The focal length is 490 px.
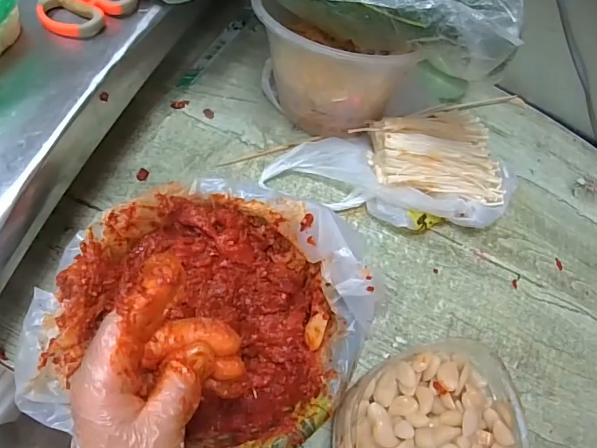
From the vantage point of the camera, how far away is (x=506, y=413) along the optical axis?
0.339 m

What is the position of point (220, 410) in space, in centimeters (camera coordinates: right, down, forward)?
(-5.7, 14.1, 34.9)

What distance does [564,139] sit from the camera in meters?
0.578

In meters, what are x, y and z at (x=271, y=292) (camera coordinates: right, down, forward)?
(-0.020, 0.052, 0.368)

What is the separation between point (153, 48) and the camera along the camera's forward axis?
0.427 metres

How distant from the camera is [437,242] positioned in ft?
1.528

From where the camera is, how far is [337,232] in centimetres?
33.9

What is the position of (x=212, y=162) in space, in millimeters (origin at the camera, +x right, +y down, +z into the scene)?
(-82, -60, 469)

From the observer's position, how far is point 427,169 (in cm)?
45.4

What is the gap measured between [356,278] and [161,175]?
0.743 ft

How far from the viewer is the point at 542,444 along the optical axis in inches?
15.40

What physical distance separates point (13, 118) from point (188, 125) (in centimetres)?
19.1

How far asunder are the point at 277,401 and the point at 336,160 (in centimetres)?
23.2

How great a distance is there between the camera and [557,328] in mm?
446

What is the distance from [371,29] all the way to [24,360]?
36.8cm

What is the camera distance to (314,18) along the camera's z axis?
15.84 inches
